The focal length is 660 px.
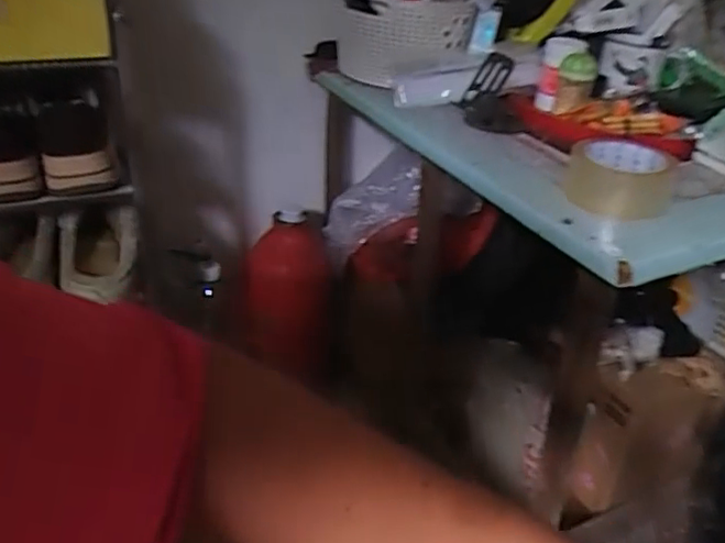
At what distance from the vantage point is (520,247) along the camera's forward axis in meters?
1.02

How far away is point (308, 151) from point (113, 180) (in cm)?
51.6

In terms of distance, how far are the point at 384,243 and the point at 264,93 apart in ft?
1.14

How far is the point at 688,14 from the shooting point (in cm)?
91.4

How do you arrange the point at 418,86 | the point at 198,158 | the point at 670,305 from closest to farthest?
1. the point at 418,86
2. the point at 670,305
3. the point at 198,158

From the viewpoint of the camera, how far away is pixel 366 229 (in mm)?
1087

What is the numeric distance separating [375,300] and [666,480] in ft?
1.71

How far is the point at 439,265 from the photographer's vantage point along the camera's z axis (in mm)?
1079

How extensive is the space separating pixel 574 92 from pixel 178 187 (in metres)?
0.65

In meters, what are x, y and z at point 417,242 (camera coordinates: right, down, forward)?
(0.090, -0.048, 1.063)

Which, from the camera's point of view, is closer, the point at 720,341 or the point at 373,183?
the point at 720,341

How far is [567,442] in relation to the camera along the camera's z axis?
0.76 metres

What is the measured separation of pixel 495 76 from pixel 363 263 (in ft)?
1.30

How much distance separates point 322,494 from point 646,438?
810 millimetres

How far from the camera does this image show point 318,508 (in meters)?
0.29

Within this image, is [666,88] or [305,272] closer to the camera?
[666,88]

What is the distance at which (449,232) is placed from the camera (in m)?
1.05

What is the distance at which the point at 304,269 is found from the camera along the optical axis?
1101mm

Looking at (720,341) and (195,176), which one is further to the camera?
(195,176)

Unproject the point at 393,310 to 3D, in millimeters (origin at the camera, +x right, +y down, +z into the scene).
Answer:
(52, 65, 1100)

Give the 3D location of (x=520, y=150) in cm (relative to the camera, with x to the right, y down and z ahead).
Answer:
(18.8, -14.4, 76.9)

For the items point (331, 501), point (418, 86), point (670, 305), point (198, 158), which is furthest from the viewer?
point (198, 158)

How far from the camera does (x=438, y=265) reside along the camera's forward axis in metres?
1.08
